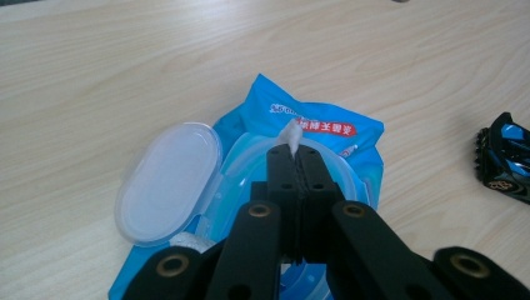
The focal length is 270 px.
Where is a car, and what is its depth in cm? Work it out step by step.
Location: (503, 140)
Opposite edges: (502, 113), (502, 193)
Apparent size = 193 - 113 = 80 px
Actual size ~ 7.7 cm
Depth = focal length * actual size / apparent size = 270 * 7.7 / 80 = 26.0 cm
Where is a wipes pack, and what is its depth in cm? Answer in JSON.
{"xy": [341, 133], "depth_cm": 19.4}
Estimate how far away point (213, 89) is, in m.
0.249
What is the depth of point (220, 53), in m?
0.266
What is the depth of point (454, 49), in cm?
33.5
